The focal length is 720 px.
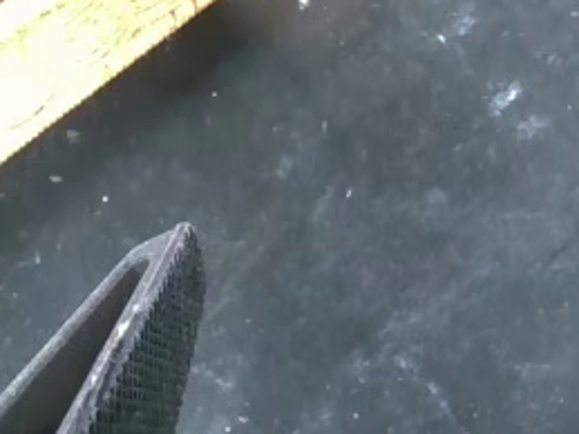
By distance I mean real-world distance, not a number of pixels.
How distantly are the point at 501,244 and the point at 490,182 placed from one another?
2.5 centimetres

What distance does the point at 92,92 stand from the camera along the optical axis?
29.0 cm

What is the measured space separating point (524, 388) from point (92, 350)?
7.99 inches

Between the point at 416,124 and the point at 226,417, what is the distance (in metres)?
0.131

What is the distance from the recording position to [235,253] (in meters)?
0.275

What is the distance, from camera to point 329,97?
0.936ft

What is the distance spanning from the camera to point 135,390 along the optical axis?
0.315 feet

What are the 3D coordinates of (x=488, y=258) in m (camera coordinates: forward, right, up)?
(0.269, 0.077, -0.016)

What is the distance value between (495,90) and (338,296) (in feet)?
0.338

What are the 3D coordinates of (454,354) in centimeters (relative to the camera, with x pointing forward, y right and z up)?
(26.2, 6.2, -5.1)

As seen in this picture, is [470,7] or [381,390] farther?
[470,7]

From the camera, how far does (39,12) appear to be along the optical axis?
0.745 ft

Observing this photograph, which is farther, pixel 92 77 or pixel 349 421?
pixel 92 77

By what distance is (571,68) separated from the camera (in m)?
0.283

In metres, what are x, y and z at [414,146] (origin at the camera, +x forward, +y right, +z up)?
(0.279, 0.049, 0.027)

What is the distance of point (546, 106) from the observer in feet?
0.918

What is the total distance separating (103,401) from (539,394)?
210 millimetres

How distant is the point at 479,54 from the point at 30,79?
16.3cm

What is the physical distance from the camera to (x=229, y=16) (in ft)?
0.963

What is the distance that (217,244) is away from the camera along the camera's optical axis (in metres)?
0.276
